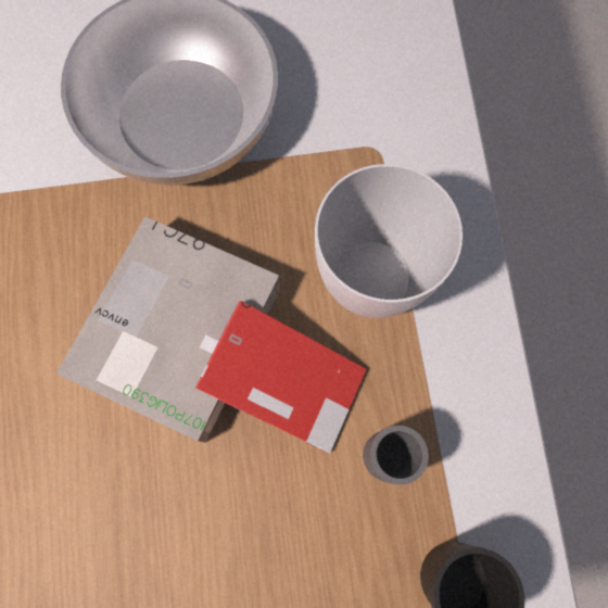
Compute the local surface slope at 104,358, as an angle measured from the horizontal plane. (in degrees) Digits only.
0
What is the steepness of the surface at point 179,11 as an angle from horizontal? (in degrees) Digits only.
70
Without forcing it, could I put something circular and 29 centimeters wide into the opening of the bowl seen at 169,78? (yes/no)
no
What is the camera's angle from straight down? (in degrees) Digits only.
15
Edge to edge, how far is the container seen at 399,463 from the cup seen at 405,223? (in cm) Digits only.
6
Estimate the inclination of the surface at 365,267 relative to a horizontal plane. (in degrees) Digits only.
0
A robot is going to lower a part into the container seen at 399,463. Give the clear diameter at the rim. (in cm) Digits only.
3
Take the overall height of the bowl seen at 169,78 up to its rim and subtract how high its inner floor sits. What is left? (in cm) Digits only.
4
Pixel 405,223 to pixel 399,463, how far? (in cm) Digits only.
15
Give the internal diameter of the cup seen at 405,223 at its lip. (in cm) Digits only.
8
